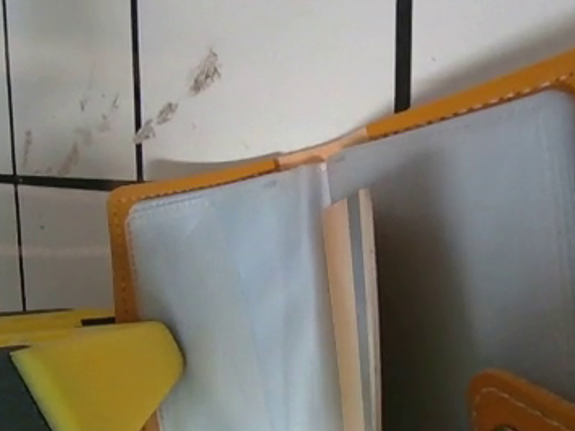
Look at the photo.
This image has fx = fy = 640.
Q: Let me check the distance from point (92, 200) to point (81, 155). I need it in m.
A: 0.016 m
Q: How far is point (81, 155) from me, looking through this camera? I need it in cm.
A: 22.7 cm
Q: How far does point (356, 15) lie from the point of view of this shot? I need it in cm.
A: 12.9 cm
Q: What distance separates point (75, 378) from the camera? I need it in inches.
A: 5.7 in
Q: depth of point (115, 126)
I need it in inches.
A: 8.1 in
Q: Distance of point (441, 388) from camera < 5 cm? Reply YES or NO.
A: NO
